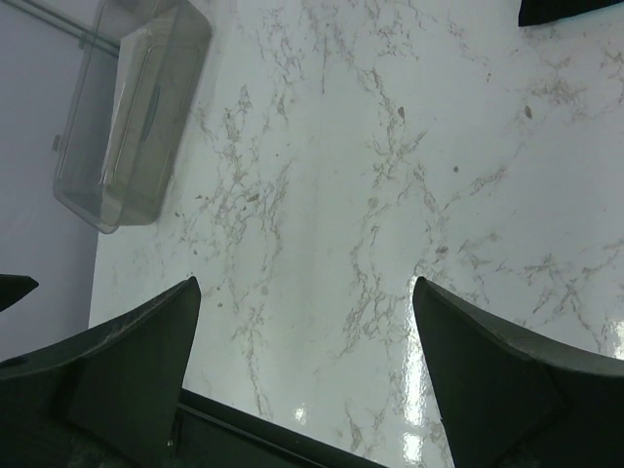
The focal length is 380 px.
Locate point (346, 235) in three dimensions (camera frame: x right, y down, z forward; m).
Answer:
(0.043, 0.001, 0.454)

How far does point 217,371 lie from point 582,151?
1.696 ft

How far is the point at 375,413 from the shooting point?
408 mm

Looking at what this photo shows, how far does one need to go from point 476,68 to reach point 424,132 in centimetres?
7.8

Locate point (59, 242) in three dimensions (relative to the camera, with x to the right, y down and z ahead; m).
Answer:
(-0.541, 0.016, 0.816)

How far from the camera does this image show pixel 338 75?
48.7 cm

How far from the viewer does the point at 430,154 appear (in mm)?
404

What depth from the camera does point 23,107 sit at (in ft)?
2.498

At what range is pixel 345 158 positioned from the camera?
46.7 centimetres

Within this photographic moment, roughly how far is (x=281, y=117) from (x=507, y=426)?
511 millimetres

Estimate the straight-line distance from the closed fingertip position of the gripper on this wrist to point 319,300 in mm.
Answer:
325

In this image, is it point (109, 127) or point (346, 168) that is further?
point (109, 127)

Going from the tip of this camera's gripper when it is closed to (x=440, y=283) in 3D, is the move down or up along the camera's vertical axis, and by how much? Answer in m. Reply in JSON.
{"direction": "down", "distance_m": 0.028}

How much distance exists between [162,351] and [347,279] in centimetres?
34.8

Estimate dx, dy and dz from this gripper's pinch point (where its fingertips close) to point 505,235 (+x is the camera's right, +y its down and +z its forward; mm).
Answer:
(183, -20, 203)

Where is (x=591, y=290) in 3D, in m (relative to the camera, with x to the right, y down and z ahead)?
(0.231, 0.045, 0.310)

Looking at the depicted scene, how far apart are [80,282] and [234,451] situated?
1.849ft

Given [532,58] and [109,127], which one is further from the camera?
[109,127]

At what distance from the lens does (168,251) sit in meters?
0.666

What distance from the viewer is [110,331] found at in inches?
3.67

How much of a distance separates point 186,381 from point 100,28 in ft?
2.390

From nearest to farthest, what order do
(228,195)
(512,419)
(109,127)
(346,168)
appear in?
(512,419) → (346,168) → (228,195) → (109,127)

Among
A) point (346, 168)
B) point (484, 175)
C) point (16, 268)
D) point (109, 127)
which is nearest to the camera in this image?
point (484, 175)

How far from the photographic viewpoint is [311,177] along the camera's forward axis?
49.5 centimetres

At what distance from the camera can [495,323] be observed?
99mm

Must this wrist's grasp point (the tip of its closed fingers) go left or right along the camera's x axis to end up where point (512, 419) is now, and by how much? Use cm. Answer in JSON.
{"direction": "right", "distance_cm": 4.4}

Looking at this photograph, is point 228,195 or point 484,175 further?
point 228,195
